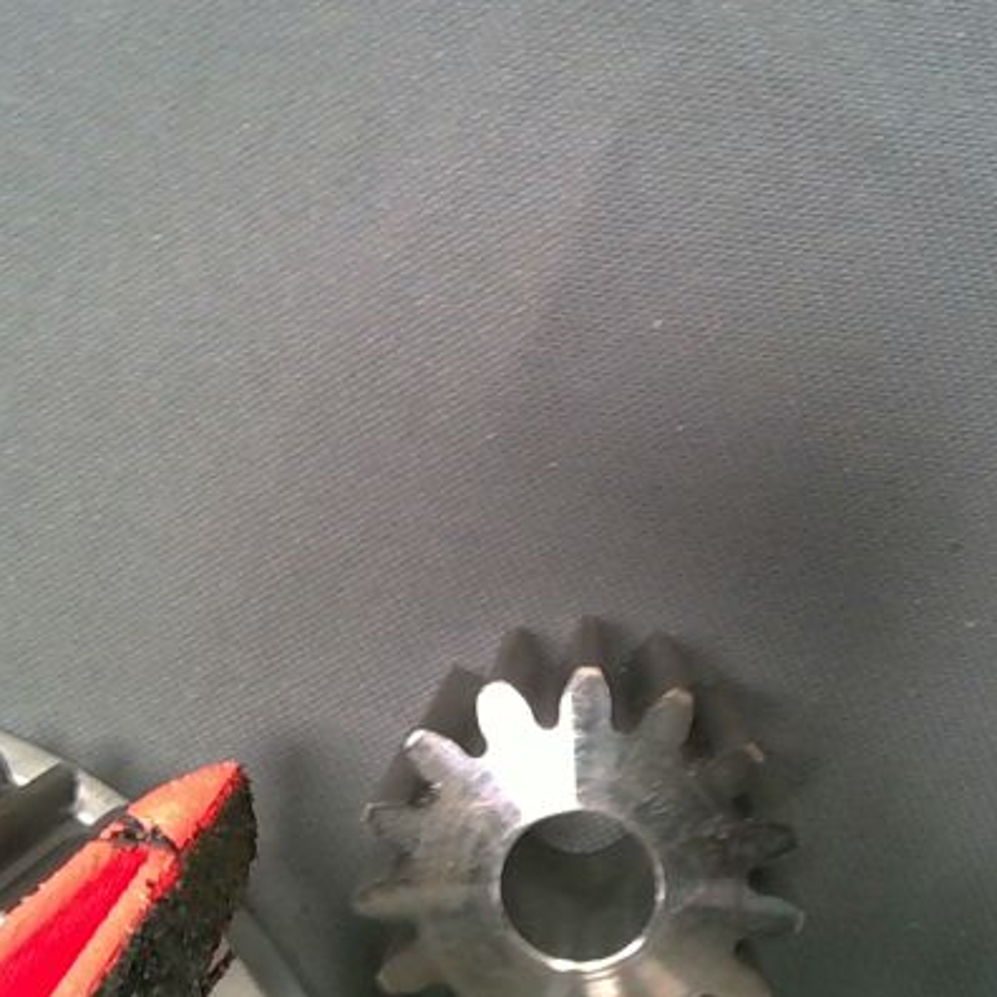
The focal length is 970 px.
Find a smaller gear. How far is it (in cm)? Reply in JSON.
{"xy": [570, 884], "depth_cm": 10.9}
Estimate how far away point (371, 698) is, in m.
0.115
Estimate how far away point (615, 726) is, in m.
0.092
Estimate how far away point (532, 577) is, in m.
0.113
